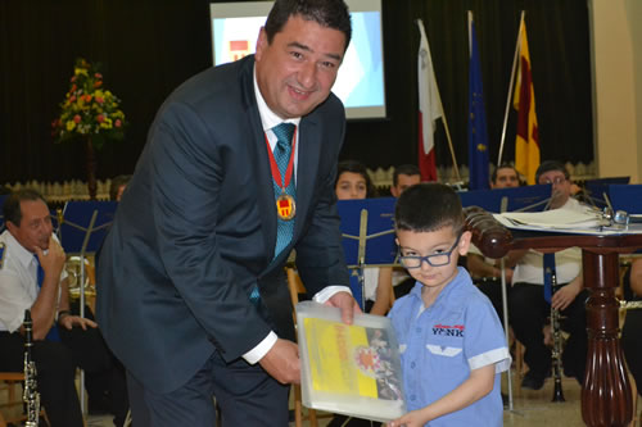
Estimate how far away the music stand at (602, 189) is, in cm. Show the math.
Edges: (582, 184), (629, 182)
Physical span: about 36.3 cm
Apparent span = sqrt((629 - 582)^2 + (184 - 182)^2) = 47 px
Focal length: about 860 px
Distance from the camera = focal length * physical span / apparent span = 860 * 36.3 / 47 = 664.2 cm
